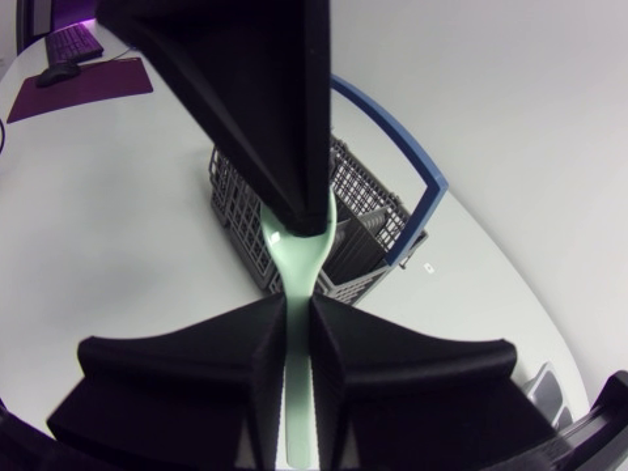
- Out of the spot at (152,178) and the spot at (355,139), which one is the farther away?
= spot at (355,139)
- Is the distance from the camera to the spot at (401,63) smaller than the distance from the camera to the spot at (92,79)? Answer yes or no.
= No.
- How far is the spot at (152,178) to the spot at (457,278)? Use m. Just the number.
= 0.513
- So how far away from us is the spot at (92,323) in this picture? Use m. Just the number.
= 0.231
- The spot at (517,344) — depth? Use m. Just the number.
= 0.419
